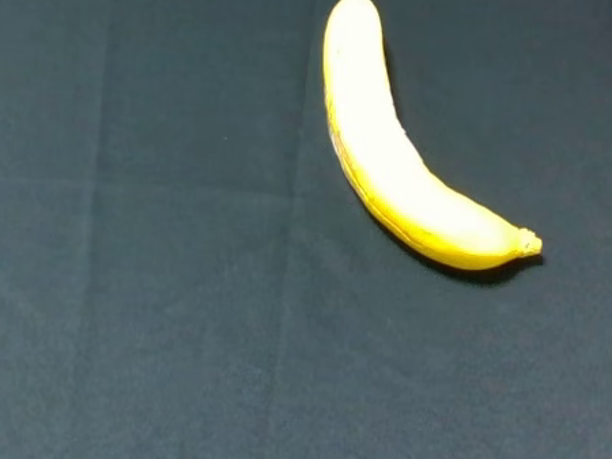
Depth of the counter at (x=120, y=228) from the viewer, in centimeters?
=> ~38.9 cm
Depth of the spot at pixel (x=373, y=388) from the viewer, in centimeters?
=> ~35.6 cm
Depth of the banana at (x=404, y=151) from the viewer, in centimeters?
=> ~39.2 cm
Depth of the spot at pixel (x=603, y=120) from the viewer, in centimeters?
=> ~44.0 cm
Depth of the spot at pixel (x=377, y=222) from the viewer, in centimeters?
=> ~39.9 cm
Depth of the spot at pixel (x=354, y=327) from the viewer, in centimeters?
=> ~37.0 cm
